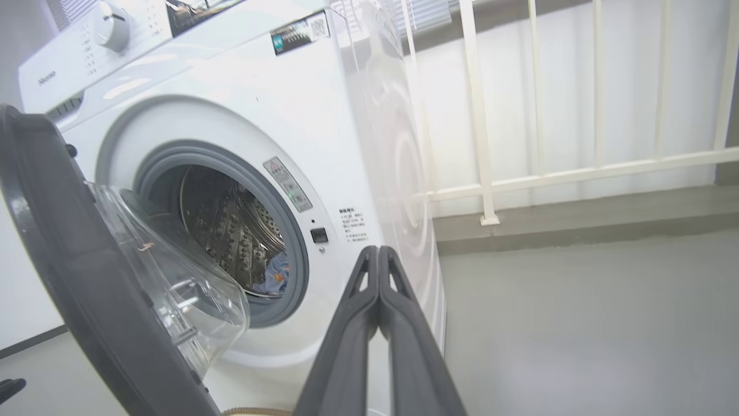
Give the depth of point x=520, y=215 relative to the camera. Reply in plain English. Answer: It's 110.8 cm away.
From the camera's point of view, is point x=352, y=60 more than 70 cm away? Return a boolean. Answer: False
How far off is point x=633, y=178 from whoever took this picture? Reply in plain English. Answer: Point x=633, y=178 sits about 100.8 cm away.
